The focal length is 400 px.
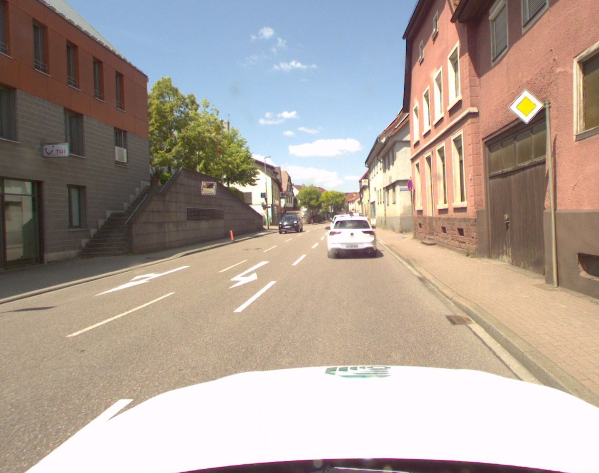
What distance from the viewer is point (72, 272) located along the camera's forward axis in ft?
45.3

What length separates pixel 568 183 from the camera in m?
5.92

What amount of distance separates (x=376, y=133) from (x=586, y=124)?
26.7 m

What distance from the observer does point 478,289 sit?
22.9 ft

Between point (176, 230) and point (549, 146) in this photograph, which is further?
point (176, 230)

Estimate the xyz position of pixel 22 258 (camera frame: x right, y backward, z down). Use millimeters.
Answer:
(-10889, -17987, 800)

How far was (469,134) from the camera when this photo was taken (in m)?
10.7

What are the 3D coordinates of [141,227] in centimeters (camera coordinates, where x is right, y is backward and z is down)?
(-670, -1869, -44)

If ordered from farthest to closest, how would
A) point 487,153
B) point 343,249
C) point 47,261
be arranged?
point 47,261 > point 343,249 > point 487,153

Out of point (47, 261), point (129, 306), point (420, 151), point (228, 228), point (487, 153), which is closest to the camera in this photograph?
point (129, 306)

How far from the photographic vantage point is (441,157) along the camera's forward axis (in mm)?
14471

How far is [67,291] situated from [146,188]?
1393 cm

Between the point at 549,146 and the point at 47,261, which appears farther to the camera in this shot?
the point at 47,261

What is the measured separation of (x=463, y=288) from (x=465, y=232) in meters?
4.88

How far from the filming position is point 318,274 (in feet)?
33.9

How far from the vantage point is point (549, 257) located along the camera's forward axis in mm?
6514

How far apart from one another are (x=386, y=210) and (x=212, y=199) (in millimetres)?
13192

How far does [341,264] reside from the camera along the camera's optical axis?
12266mm

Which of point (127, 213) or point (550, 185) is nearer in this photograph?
point (550, 185)

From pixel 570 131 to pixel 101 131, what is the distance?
19.2 metres

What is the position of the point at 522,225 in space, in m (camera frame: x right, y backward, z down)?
(4.96, -8.38, -0.24)

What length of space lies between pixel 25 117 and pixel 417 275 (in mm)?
14248

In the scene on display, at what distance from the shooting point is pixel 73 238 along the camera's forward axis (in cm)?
1751
